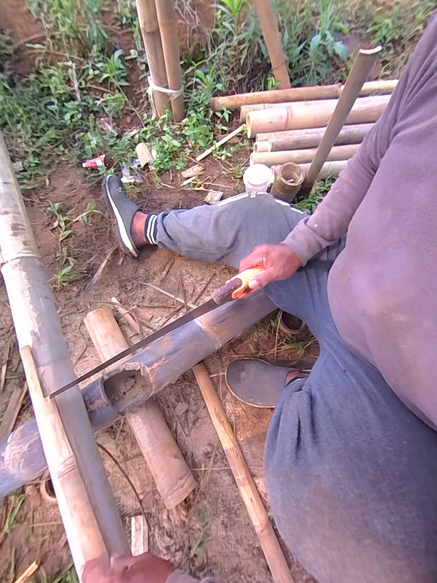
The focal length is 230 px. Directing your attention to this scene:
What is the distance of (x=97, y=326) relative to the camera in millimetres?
602

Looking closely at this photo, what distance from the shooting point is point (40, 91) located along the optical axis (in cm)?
93.0

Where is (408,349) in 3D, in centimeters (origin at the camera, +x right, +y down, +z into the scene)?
(16.6, 5.1, 19.7)

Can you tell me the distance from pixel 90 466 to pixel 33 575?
37.5 centimetres

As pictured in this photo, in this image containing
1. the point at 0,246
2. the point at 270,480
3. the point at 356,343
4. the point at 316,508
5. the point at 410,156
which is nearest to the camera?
the point at 316,508

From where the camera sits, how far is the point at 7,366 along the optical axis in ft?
2.10

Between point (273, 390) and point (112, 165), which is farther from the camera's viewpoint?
point (112, 165)

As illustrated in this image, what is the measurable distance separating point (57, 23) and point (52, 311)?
1.21 metres

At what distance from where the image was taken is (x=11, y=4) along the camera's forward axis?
931 mm

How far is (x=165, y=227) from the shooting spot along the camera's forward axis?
663 mm

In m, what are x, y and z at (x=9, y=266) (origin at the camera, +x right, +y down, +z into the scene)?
(-0.434, -0.053, 0.467)

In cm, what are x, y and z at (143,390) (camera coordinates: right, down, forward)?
(-17.4, 23.0, 52.3)

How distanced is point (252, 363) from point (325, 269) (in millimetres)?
289

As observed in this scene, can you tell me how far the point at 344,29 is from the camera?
864mm

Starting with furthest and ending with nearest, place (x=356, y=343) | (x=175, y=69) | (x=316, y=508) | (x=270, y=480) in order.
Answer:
(x=175, y=69) → (x=356, y=343) → (x=270, y=480) → (x=316, y=508)

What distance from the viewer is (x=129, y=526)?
1.650 ft

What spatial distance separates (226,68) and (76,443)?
4.197 feet

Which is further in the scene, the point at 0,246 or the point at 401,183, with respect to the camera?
the point at 0,246

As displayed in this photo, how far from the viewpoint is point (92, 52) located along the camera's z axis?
0.90 meters

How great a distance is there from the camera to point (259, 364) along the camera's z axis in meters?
0.57

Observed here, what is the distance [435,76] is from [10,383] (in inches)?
38.25

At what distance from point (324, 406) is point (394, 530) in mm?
100

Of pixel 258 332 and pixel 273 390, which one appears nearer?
pixel 273 390
